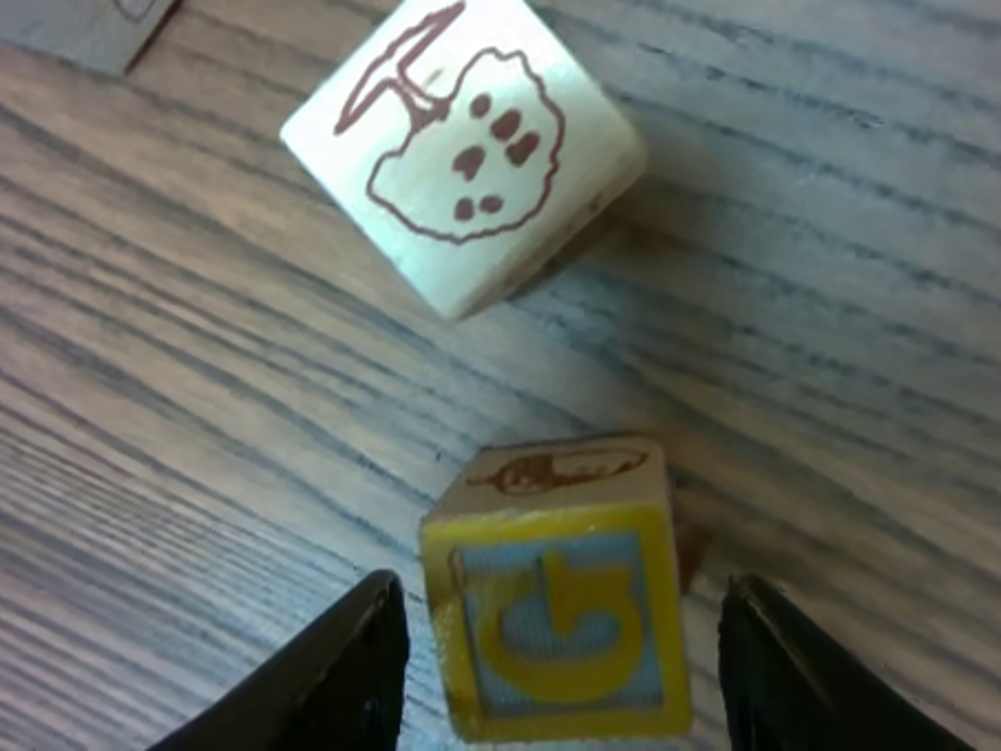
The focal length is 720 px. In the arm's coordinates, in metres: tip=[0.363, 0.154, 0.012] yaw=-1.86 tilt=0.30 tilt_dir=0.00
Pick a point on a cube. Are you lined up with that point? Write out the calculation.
Cube: at (469, 146)
Going straight down, the gripper lands at: (557, 612)
Gap right in the image ≈ -0.009 m
Gap up in the image ≈ 0.059 m
Image right, in the arm's axes = (cos(yaw), sin(yaw)) = (cos(-1.86), sin(-1.86)) = (-0.285, -0.958)
Image up, in the arm's axes = (-sin(yaw), cos(yaw)) = (0.958, -0.285)
Move = gap right × image right + gap up × image up = -0.009 × (-0.285, -0.958) + 0.059 × (0.958, -0.285) = (0.059, -0.008) m
New position = tip + move = (0.363, 0.154) + (0.059, -0.008) = (0.422, 0.146) m
Distance to move = √(0.059² + (-0.008)²) = 0.060 m
Lined up (within 0.02 m)? 0.060 ≥ 0.02, so no
